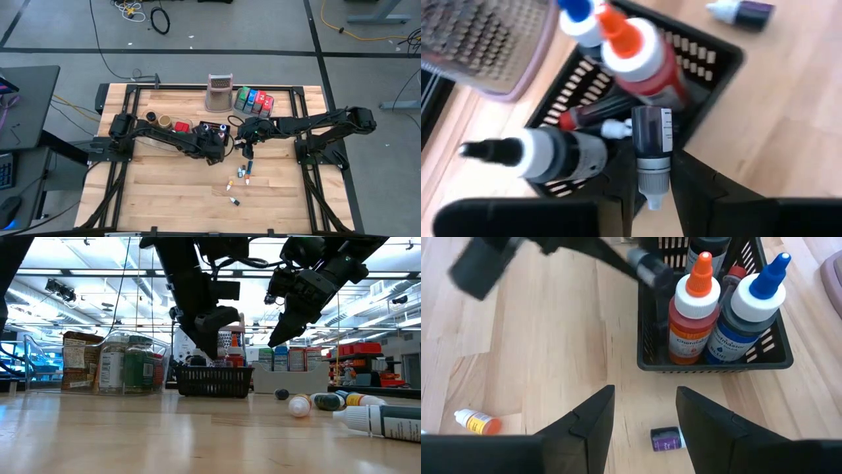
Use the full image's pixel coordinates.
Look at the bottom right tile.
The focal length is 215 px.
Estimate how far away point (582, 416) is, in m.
0.07
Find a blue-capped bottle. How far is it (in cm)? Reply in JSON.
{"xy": [753, 309], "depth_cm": 12.7}
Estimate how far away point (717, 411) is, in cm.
7.5
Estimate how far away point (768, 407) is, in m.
0.19
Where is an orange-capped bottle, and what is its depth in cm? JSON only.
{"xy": [692, 309], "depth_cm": 13.3}
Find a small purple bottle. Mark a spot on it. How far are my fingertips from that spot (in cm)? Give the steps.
Where the fingertips would meet: at (650, 393), depth ≈ 10.9 cm
Small purple bottle: at (666, 438), depth ≈ 18.1 cm
Forward = object depth - fingertip depth = 18.1 - 10.9 = 7.2 cm
Right of the fingertips ≈ 2.0 cm
Down from the fingertips ≈ 5.1 cm
Straight-line distance = √(forward² + right² + down²) = √(7.2² + 2.0² + 5.1²) = 9.0 cm
